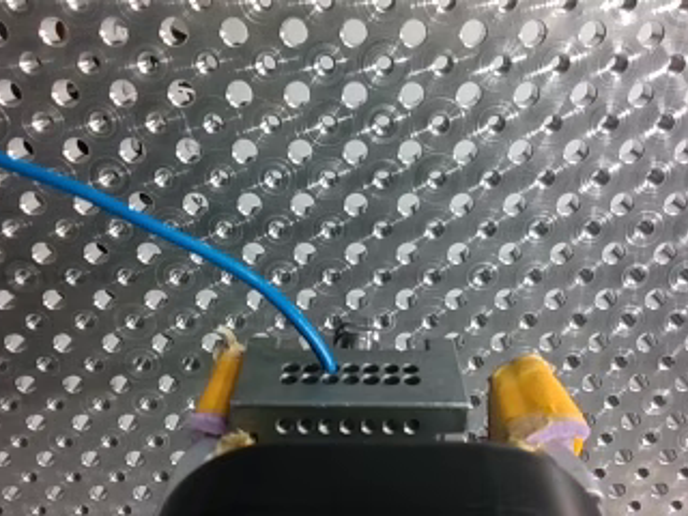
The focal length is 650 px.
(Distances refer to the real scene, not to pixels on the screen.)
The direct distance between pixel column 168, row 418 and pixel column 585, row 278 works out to 7.1 in.
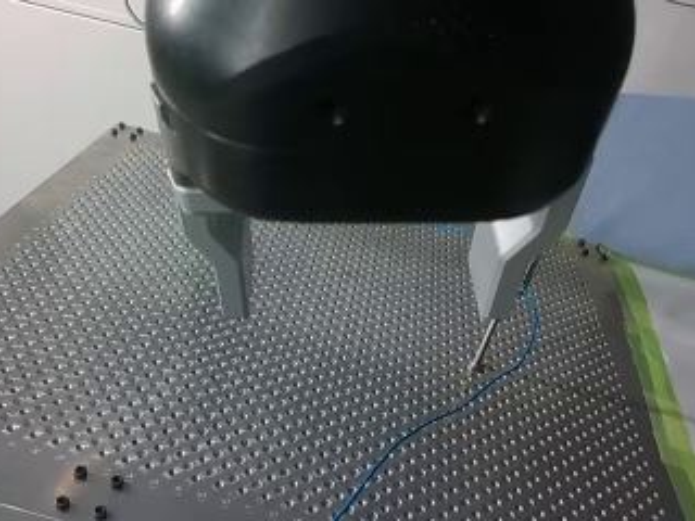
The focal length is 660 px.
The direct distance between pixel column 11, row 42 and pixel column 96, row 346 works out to 46.4 in.
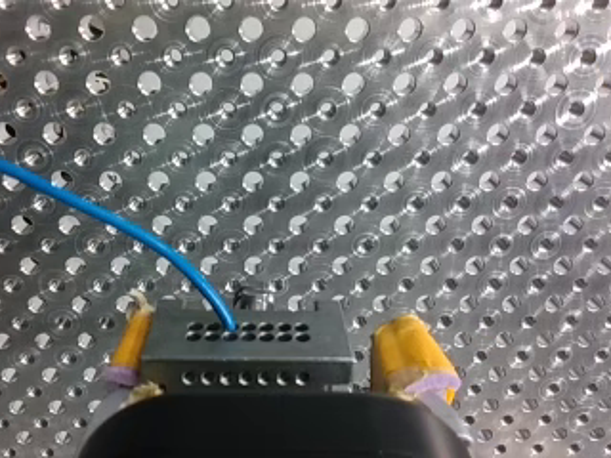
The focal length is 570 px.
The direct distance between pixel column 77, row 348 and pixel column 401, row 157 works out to 6.6 in.
